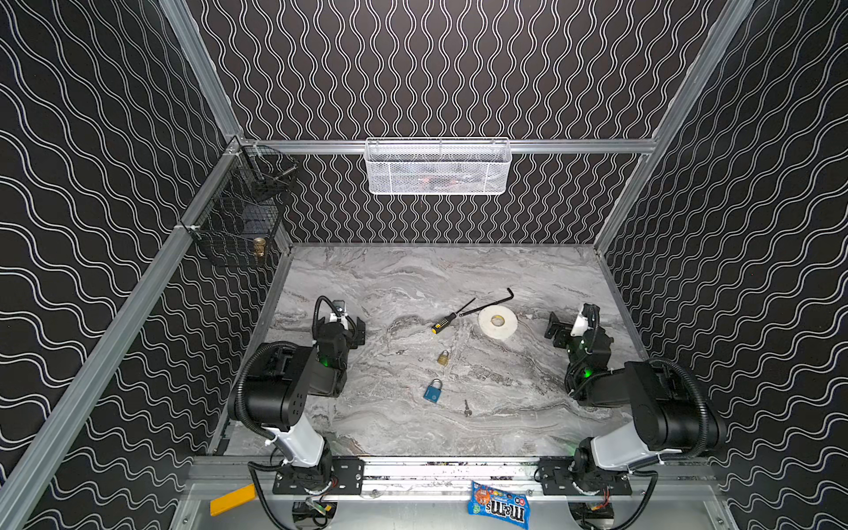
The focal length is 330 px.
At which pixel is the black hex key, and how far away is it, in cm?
(509, 290), 109.6 cm
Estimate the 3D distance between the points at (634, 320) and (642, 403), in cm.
68.8
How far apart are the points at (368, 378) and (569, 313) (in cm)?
64.8
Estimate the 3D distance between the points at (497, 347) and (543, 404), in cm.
19.1
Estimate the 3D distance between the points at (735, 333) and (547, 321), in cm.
42.9
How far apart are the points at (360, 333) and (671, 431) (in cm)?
68.9
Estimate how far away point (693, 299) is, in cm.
81.1
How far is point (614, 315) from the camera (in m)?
1.037
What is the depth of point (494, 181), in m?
0.904
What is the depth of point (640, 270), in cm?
102.8
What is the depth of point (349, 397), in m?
0.876
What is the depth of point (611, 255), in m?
1.203
